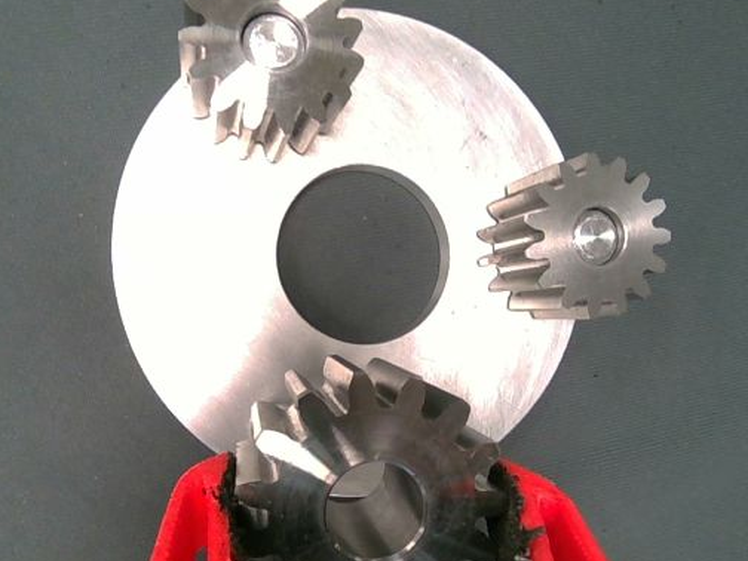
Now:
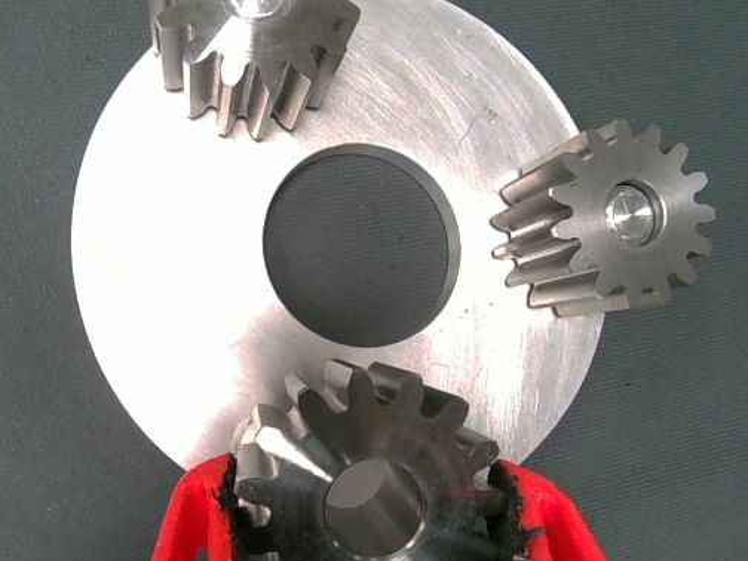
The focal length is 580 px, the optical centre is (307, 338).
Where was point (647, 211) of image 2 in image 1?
[611, 234]
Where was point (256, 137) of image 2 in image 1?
[271, 160]
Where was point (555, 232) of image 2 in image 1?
[528, 253]
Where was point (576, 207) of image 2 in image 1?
[547, 231]
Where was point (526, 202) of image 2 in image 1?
[507, 221]
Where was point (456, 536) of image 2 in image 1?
moved
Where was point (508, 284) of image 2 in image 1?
[491, 289]
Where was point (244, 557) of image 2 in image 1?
on the gripper
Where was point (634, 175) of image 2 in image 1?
[600, 203]
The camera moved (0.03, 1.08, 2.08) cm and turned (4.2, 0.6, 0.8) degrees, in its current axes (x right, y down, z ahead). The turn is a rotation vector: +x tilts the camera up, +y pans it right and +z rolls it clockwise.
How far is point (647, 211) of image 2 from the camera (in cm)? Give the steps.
Match in image 1: (611, 234)
Lens distortion: small
Without the rotation = (611, 234) rotated by (-4.2, -0.6, -0.8) degrees = (599, 274)
Shift in y = 274 - 211 = 63 px
Pixels from centre = 274 - 338 = -64 px
Depth = (focal length * move down - pixels from centre * move ahead) / shift = (580 * 1.08 - (-64) * 2.08) / 63 = (626.4 - (-133.12)) / 63 = 759.52 / 63 = 12.1 cm
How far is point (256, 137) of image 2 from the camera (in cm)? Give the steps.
Match in image 1: (271, 160)
Lens distortion: small
Without the rotation = (271, 160) rotated by (-4.2, -0.6, -0.8) degrees = (264, 206)
Shift in y = 206 - 137 = 69 px
Pixels from centre = 206 - 338 = -132 px
Depth = (focal length * move down - pixels from centre * move ahead) / shift = (580 * 1.08 - (-132) * 2.08) / 69 = (626.4 - (-274.56)) / 69 = 900.96 / 69 = 13.1 cm
